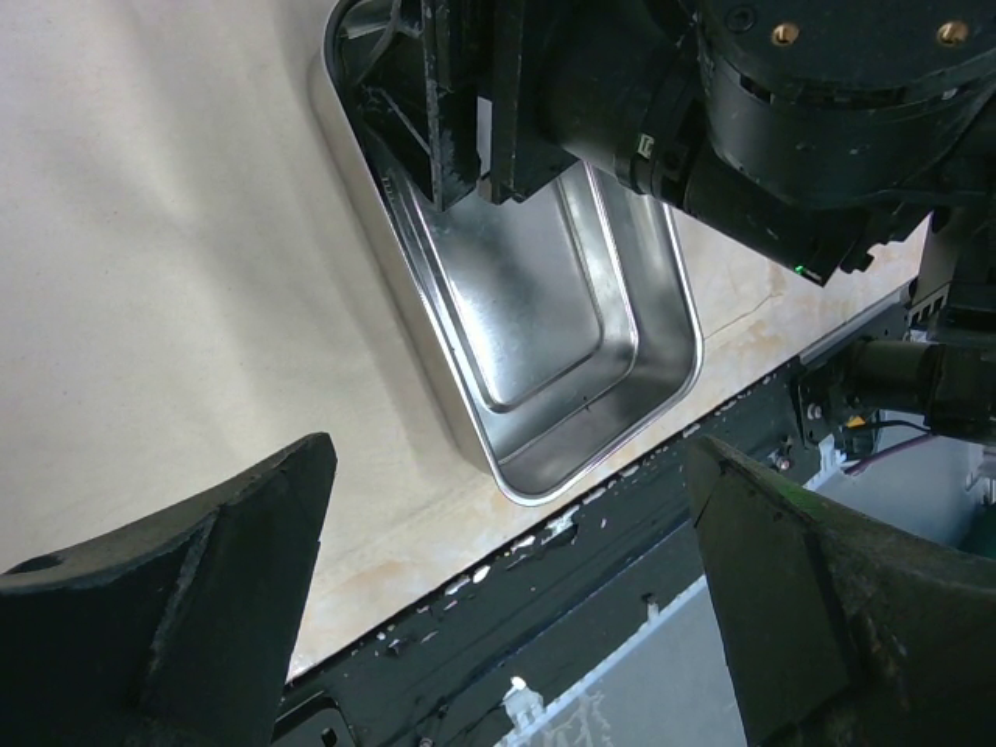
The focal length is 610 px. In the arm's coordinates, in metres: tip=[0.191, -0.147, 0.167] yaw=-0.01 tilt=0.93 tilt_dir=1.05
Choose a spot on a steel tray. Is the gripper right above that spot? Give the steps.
Steel tray: pixel (548, 310)
Where the gripper would land: (329, 391)
Gap right in the image ≈ 0.128 m
Gap up in the image ≈ 0.038 m
Image right, in the arm's axes = (cos(yaw), sin(yaw)) = (cos(-0.01), sin(-0.01)) = (1.000, -0.010)
Image up, in the arm's axes = (-sin(yaw), cos(yaw)) = (0.010, 1.000)
Move = gap right × image right + gap up × image up = 0.128 × (1.000, -0.010) + 0.038 × (0.010, 1.000) = (0.128, 0.037) m
Goal = tip + move = (0.191, -0.147) + (0.128, 0.037) = (0.319, -0.110) m
Distance to move = √(0.128² + 0.037²) = 0.133 m
Lined up (within 0.02 m)? 0.133 ≥ 0.02, so no
